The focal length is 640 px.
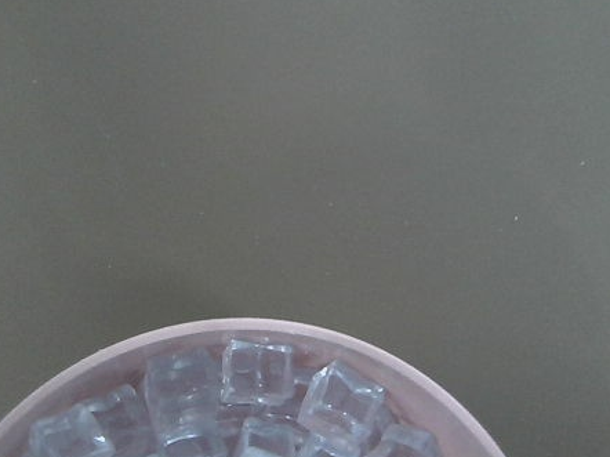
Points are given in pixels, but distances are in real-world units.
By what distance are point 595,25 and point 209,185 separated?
201 millimetres

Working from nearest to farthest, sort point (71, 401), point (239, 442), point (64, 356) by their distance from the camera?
point (71, 401) < point (239, 442) < point (64, 356)

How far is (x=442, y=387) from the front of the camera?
29.4cm

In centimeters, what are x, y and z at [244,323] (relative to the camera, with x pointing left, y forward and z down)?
(1.9, 20.4, 3.0)

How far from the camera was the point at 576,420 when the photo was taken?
296 mm

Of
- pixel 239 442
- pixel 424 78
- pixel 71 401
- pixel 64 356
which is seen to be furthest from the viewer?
pixel 424 78

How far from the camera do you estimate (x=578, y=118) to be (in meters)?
0.308

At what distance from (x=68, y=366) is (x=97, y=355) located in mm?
107

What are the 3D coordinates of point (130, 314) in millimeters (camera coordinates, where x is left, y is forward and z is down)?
(79, 288, 39)

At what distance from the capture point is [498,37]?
12.16 inches

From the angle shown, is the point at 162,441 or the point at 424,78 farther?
the point at 424,78

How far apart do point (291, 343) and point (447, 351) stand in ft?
0.343

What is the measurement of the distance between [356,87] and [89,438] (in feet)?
0.623

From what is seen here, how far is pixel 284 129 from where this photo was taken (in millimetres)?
299

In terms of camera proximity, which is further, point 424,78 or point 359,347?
point 424,78

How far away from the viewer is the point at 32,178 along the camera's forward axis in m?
0.290

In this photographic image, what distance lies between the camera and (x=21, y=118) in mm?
292

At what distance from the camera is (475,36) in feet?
1.011

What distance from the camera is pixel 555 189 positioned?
0.304 metres

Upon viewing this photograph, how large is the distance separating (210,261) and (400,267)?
8.7 cm

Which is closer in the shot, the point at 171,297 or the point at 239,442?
the point at 239,442

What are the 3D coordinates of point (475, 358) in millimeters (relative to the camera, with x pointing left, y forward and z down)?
(-78, 296, 59)

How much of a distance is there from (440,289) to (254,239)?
0.291 ft
